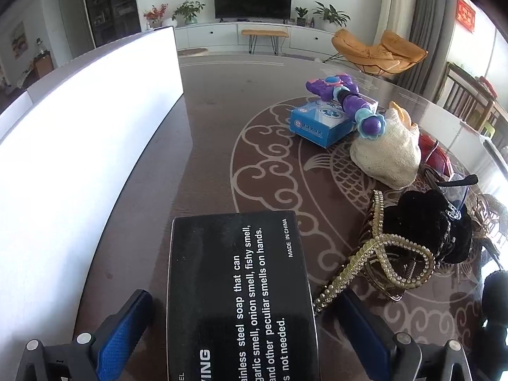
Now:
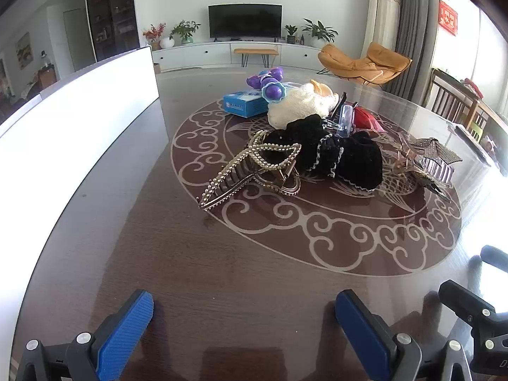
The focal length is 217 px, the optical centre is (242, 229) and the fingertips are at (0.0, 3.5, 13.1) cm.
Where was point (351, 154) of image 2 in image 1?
[457, 241]
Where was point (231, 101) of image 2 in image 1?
[305, 122]
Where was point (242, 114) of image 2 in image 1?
[320, 142]
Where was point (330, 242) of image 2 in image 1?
[425, 341]
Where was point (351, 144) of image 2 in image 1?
[458, 228]
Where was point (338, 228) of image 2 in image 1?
[432, 323]
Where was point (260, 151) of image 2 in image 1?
[386, 247]
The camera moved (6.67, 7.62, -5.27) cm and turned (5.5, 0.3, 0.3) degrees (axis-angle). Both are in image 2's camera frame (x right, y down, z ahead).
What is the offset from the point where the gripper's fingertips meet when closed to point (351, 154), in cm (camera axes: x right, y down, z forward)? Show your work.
Match in image 1: (457, 241)
Lens distortion: too large to triangulate
Estimated depth ≈ 15.0 cm
Right of the camera ≈ 8.7 cm
Down from the camera ≈ -6.0 cm
From the fingertips = (right, down, depth) - fingertips = (8.7, -6.0, 15.0) - (0.0, 3.5, 13.1) = (8.7, -9.5, 1.9) cm
Between the fingers? no
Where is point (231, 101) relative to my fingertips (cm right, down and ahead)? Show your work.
Match in image 1: (305, 122)
Lens distortion: too large to triangulate
Estimated depth ≈ 22.9 cm
Right of the camera ≈ -1.3 cm
Down from the camera ≈ -15.4 cm
From the fingertips = (right, down, depth) - fingertips = (-1.3, -15.4, 22.9) - (0.0, 3.5, 13.1) = (-1.3, -18.9, 9.8) cm
Between the fingers? no
